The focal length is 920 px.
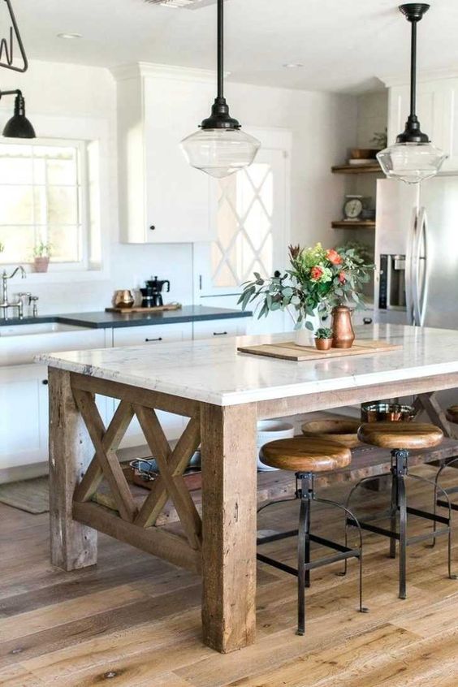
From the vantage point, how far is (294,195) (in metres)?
7.61

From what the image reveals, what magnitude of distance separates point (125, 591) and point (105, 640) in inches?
18.4

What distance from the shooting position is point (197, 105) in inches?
254

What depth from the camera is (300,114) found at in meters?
7.54

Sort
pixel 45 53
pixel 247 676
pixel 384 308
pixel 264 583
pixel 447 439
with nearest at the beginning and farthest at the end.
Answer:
pixel 247 676 < pixel 264 583 < pixel 447 439 < pixel 45 53 < pixel 384 308

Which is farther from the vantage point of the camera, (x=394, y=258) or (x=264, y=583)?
(x=394, y=258)

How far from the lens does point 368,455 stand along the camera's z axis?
170 inches

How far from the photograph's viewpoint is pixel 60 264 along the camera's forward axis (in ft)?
20.8

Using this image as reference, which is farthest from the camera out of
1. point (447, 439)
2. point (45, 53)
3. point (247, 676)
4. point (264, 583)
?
point (45, 53)

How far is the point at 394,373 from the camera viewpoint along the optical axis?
3600 millimetres

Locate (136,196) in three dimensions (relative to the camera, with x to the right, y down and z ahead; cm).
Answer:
(-64, -101, 633)

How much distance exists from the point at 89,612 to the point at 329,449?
112cm

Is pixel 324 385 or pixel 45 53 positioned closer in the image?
pixel 324 385

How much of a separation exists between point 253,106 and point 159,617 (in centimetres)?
472

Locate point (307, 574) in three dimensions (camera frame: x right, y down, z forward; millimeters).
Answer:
(327, 965, 3855)

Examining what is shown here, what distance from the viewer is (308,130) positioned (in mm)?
7617

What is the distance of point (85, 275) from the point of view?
637cm

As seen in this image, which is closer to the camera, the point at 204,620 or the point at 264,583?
the point at 204,620

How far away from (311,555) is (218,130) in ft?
6.32

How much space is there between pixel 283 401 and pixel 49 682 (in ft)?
4.05

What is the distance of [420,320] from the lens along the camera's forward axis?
21.3 feet

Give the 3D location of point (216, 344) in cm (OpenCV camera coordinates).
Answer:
(-6, 1, 439)

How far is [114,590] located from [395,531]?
4.81 feet
